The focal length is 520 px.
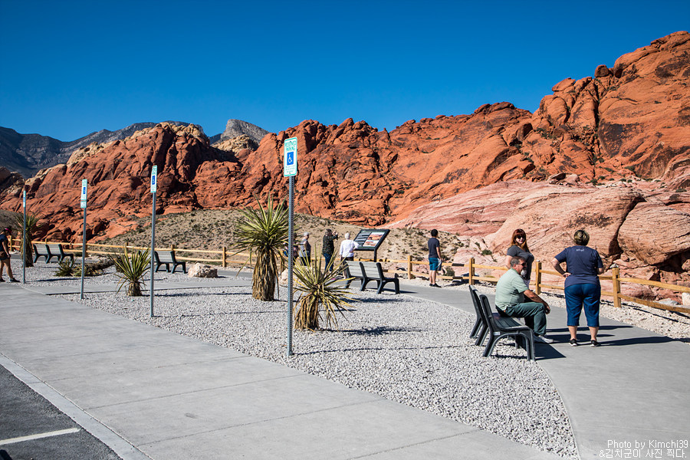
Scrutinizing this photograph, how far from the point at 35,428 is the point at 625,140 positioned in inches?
2288

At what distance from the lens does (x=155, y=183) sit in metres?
10.5

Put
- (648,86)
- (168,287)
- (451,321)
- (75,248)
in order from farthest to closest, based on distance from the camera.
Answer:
1. (648,86)
2. (75,248)
3. (168,287)
4. (451,321)

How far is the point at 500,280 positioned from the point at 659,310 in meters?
8.63

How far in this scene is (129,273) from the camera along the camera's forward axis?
13.4m

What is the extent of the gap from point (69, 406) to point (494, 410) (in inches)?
160

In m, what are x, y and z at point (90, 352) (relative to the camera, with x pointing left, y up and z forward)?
(3.54, -1.70, 7.19)

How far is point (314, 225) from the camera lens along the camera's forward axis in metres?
52.6

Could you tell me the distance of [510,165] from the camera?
185 ft

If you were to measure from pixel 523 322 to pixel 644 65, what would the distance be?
58.7 m

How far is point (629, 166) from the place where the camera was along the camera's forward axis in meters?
49.7

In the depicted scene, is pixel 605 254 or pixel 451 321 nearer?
pixel 451 321

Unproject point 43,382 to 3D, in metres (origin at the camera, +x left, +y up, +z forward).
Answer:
(3.32, -1.68, 5.71)

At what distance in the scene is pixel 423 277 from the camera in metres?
21.0

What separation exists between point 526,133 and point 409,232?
90.5 feet

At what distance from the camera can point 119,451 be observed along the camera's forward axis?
3850 mm

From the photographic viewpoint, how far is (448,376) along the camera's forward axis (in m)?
6.25

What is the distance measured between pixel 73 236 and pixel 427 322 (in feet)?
223

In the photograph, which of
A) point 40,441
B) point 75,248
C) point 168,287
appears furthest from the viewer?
point 75,248

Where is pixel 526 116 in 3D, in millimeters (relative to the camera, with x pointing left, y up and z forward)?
(-25040, 15723, 71562)

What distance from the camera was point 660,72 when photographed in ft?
179

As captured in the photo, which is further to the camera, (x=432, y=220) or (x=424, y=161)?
(x=424, y=161)

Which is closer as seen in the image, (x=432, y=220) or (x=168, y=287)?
(x=168, y=287)
